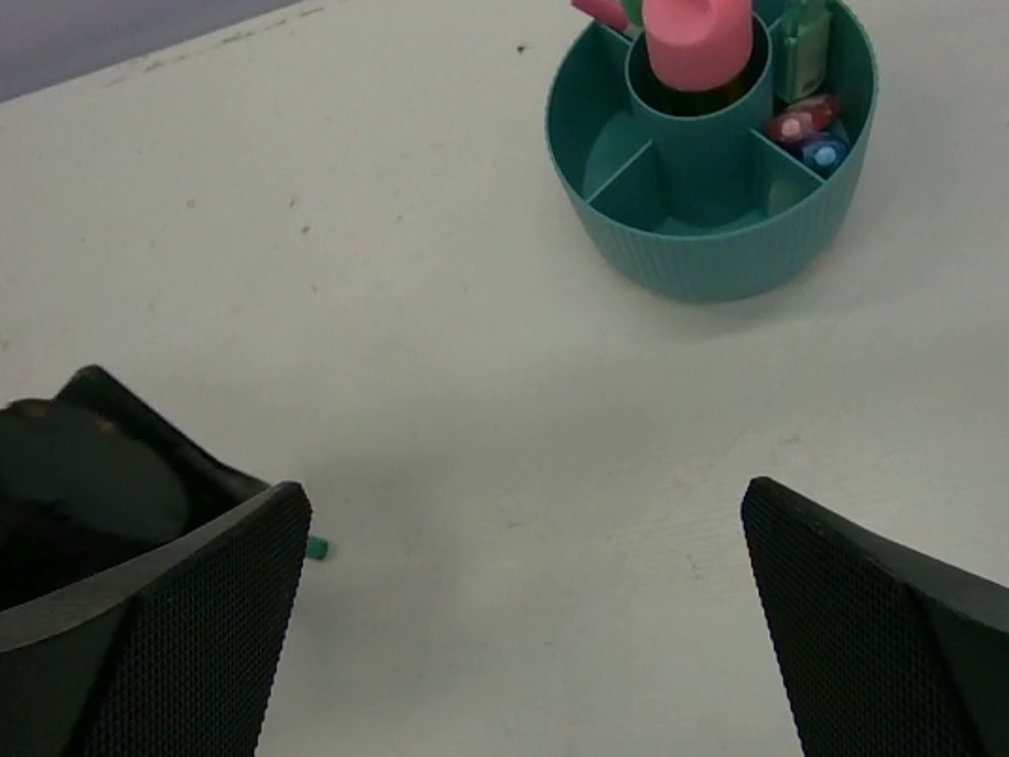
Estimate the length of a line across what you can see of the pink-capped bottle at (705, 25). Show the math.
Physical span: about 4.1 cm
Edges: (644, 25), (752, 25)
Apparent span = 752 - 644 = 108 px
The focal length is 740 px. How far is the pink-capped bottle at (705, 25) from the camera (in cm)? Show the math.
Distance from the camera = focal length * physical span / apparent span = 740 * 4.1 / 108 = 28.1 cm
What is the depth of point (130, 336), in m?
0.520
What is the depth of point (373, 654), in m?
0.402
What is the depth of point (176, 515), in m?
0.205
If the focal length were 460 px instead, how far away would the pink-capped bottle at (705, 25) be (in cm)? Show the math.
Distance from the camera = focal length * physical span / apparent span = 460 * 4.1 / 108 = 17.5 cm
